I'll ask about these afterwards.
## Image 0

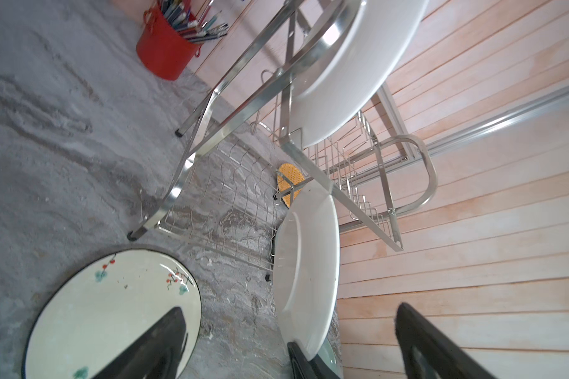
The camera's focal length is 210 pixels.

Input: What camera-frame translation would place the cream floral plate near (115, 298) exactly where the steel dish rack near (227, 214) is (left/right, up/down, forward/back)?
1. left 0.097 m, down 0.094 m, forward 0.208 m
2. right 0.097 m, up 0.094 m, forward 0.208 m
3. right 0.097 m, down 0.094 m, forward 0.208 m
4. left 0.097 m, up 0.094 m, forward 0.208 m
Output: 2
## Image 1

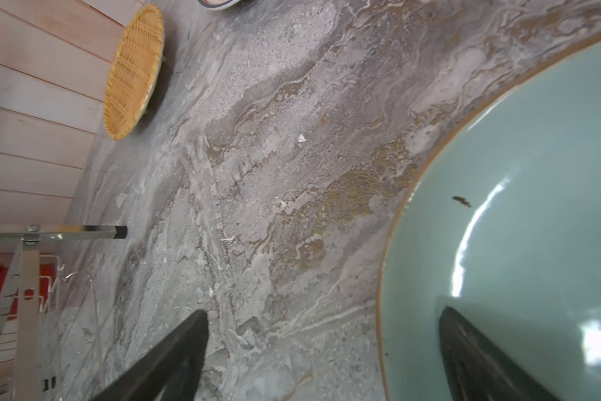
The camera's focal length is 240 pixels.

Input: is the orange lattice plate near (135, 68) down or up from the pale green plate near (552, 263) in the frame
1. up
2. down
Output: 1
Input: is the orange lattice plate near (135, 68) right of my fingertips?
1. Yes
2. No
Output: 2
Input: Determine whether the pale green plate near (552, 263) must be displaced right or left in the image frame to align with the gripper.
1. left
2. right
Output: 1
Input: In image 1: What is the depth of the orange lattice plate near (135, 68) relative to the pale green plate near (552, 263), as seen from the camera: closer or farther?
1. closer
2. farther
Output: 2
